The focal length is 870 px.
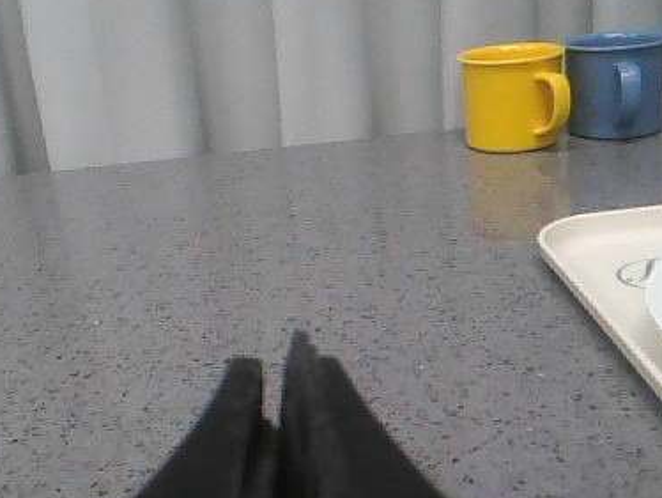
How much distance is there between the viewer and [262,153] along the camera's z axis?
707 mm

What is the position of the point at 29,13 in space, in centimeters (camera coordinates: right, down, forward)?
(-23.5, -18.3, 66.3)

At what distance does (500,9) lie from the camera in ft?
2.27

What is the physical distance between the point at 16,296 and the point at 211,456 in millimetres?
404

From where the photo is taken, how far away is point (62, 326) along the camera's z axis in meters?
0.41

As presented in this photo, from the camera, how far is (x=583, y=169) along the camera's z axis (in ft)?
1.89

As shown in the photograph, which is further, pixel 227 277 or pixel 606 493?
pixel 227 277

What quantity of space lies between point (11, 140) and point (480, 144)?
1.252ft

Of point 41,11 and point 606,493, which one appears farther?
point 41,11

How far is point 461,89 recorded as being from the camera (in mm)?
710

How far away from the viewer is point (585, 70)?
2.065 ft

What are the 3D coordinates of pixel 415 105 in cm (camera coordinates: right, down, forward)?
(7.0, -11.9, 72.3)

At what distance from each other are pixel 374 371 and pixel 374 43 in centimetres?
41.8

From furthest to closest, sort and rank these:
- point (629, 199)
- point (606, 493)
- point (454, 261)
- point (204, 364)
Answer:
point (629, 199)
point (454, 261)
point (204, 364)
point (606, 493)

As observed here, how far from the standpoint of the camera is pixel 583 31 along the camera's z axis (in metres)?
0.71

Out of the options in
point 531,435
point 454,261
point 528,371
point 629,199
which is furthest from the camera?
point 629,199

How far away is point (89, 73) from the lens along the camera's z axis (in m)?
0.68

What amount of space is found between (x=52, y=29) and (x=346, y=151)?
0.25 meters

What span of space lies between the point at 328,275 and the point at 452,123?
32.1cm

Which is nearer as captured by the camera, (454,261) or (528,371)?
(528,371)

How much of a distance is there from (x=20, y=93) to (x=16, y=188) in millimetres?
83

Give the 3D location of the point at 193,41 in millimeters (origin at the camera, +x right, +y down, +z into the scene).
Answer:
(-111, -168, 693)

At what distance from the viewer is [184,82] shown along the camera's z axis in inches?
27.35
